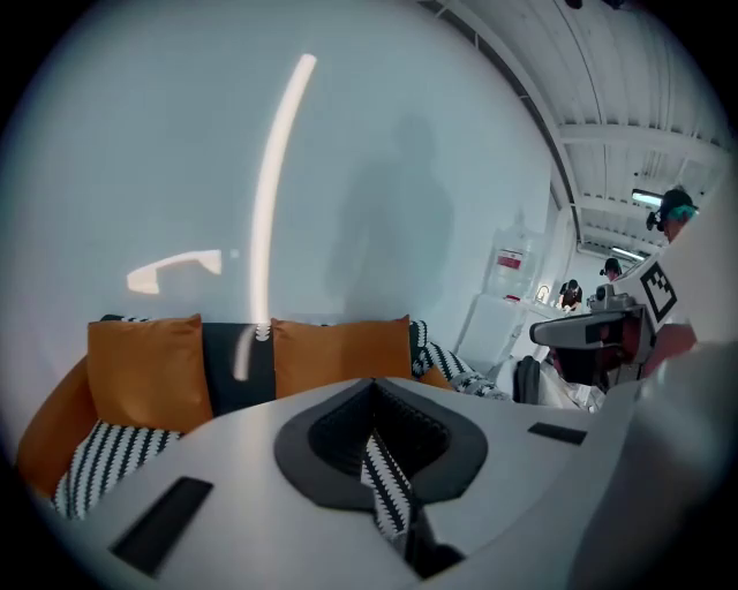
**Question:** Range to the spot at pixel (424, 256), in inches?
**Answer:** 31.6

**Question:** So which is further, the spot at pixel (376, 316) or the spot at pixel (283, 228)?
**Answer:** spot at pixel (376, 316)

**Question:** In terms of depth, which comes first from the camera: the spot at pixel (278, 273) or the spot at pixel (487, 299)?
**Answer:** spot at pixel (278, 273)

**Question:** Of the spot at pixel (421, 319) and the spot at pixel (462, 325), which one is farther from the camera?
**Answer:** spot at pixel (462, 325)

